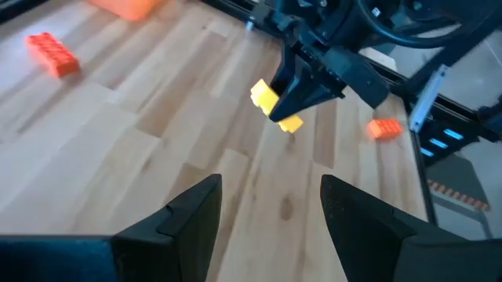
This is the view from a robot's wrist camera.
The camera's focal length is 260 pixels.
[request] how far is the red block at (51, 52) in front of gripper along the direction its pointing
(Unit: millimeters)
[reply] 256 millimeters.
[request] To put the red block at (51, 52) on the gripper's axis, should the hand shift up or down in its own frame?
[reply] Up.
